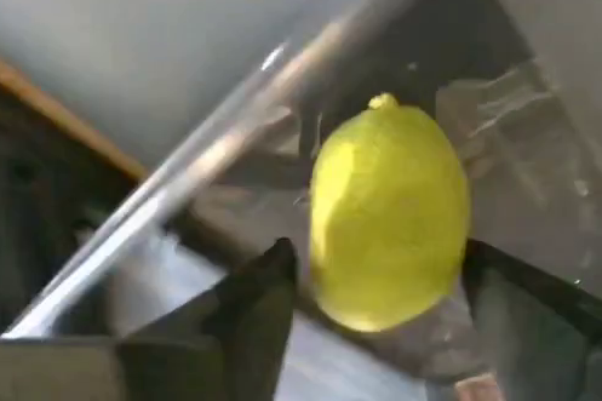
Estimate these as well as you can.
Input: Poking the dark tub at (560, 195) so it moves away from the image's vertical centre line: left or right side?
Output: Left.
Input: If you cut the photo in half but wanted to keep the part of the dark tub at (560, 195), which half would you throw away, left or right?
Output: Left.
